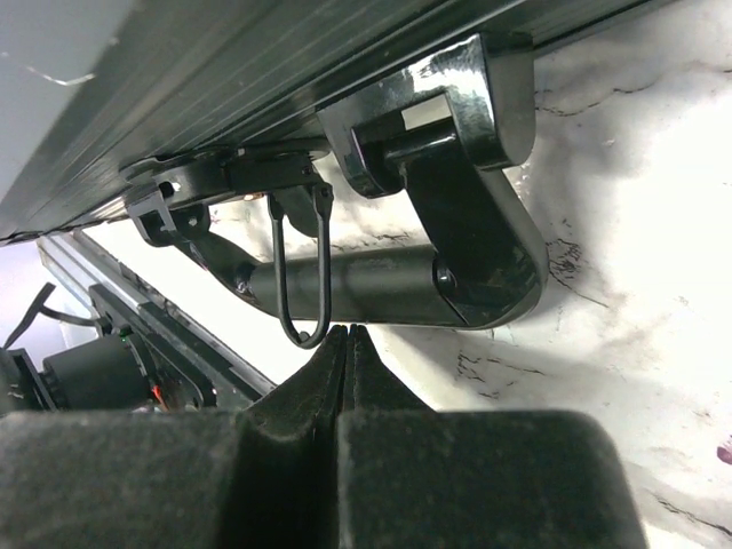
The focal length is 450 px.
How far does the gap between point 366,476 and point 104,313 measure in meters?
0.42

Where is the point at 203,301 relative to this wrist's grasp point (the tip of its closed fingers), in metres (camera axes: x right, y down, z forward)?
(-0.091, -0.006, 0.112)

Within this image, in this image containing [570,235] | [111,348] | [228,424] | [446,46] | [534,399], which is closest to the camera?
[228,424]

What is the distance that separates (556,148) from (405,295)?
0.05 meters

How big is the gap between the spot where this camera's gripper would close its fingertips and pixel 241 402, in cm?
14.9

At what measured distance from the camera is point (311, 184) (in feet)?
0.41

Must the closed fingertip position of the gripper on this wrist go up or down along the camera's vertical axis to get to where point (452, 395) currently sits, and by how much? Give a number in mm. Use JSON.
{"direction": "down", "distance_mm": 19}

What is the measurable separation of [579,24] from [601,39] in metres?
0.02

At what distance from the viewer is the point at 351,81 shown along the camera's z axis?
7.2 centimetres

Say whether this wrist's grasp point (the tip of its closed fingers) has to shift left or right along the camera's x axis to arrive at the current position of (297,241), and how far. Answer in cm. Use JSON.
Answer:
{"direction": "left", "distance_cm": 2.3}

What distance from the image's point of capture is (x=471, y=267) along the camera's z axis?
0.10m

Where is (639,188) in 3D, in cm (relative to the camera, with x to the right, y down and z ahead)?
(5.7, -1.9, 9.3)

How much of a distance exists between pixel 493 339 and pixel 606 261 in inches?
1.57

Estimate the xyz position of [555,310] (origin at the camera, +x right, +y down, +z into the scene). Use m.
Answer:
(0.048, 0.008, 0.115)

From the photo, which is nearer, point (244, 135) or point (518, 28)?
point (518, 28)

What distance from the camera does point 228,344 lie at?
25.6 cm

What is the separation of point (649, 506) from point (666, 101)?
0.321 ft

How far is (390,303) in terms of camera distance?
4.85 inches

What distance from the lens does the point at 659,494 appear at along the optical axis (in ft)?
0.36

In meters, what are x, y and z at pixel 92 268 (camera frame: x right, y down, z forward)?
(-0.256, -0.009, 0.410)

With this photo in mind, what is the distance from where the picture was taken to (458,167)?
7.9cm

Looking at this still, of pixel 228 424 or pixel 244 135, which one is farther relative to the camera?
pixel 244 135

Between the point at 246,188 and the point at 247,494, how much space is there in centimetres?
8.5

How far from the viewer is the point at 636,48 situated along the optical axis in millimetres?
86

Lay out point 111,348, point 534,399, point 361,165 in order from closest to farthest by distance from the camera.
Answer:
point 361,165, point 534,399, point 111,348

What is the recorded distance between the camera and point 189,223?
0.508 ft
